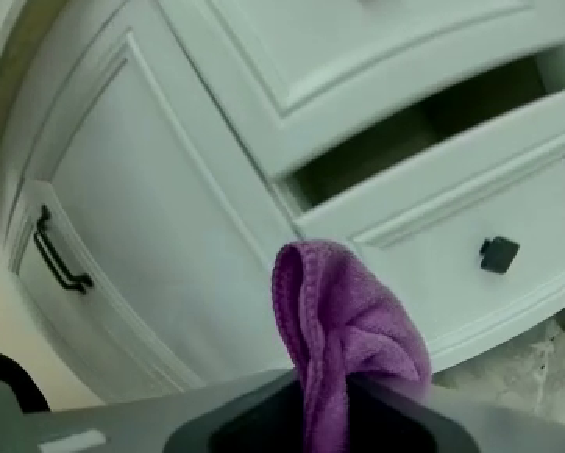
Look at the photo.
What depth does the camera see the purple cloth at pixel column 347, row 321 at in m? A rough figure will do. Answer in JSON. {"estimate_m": 0.09}
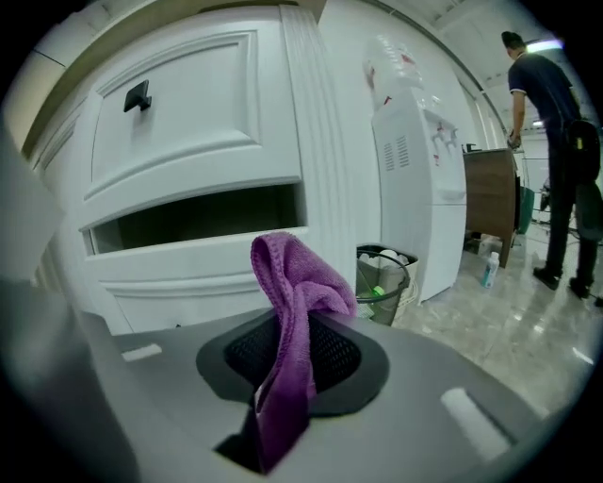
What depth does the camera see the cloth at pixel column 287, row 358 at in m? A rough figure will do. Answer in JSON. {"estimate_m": 0.08}
